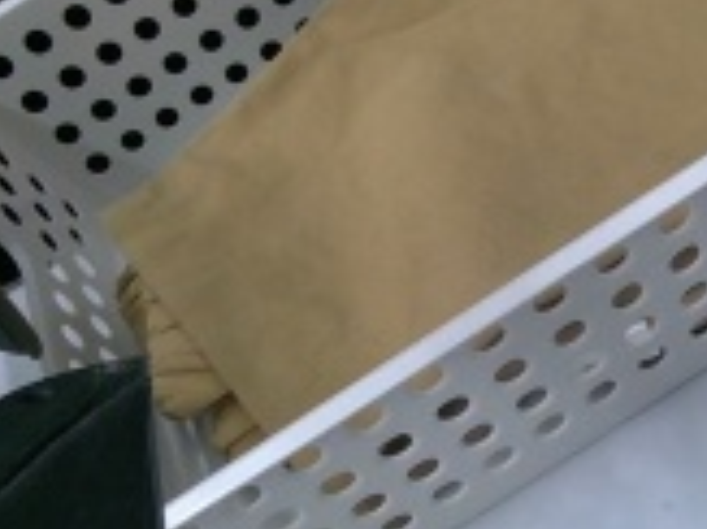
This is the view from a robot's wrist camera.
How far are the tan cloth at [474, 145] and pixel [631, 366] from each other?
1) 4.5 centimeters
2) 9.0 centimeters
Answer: 2) 9.0 centimeters
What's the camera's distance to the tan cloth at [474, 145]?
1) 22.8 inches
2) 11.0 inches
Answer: 2) 11.0 inches
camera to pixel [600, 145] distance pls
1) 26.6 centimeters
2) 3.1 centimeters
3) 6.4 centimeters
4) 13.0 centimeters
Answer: 1) 26.6 centimeters
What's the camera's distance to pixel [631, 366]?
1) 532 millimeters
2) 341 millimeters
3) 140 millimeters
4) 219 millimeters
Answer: 4) 219 millimeters
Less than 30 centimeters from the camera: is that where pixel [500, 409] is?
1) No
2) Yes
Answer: 2) Yes
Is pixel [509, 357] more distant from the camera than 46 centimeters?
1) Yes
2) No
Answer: 2) No
